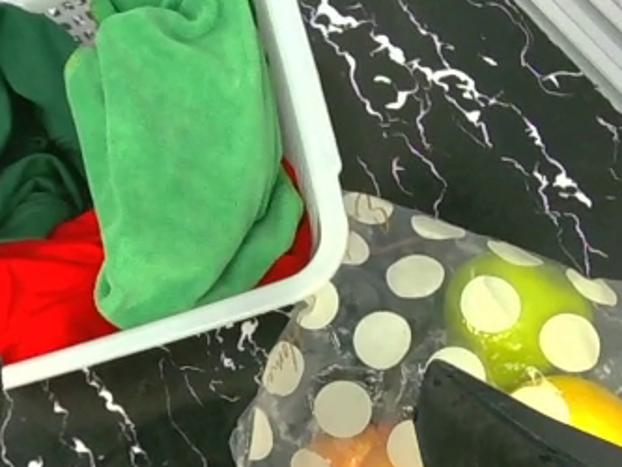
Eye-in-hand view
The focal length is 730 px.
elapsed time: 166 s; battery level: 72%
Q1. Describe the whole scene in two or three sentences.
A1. A white basket holding green and red cloths sits on a black marble-patterned surface with white veins. Beside it is a clear polka-dotted plastic bag with green and orange round items that look like fruit inside. A dark gripper part reaches in from the lower right corner.

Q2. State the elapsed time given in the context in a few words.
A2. 166 seconds

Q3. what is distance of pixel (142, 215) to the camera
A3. Roughly 411 millimetres.

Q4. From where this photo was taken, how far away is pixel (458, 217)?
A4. Roughly 480 millimetres.

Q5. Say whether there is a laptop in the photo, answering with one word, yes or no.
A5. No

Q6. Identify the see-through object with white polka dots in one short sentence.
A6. It is a clear plastic bag with white polka dots.

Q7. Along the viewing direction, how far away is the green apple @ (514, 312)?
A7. Roughly 380 millimetres.

